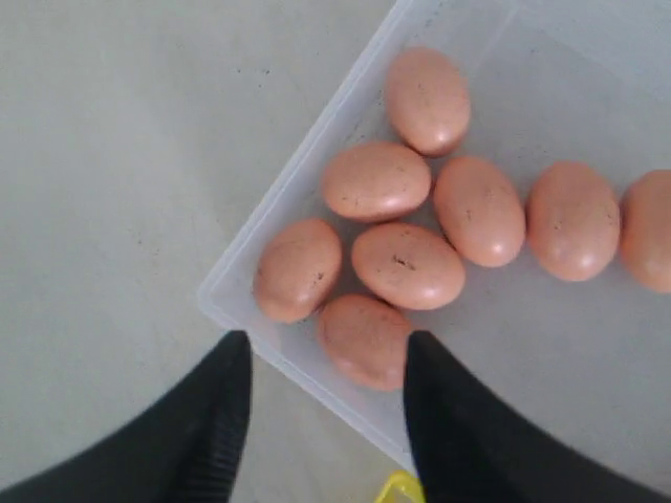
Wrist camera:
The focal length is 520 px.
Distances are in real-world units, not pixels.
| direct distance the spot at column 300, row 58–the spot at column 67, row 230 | 17.6 centimetres |
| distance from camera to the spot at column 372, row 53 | 28.8 centimetres |
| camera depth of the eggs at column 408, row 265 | 24.9 centimetres |
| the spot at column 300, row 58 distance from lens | 31.2 centimetres |
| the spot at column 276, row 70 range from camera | 31.3 centimetres |
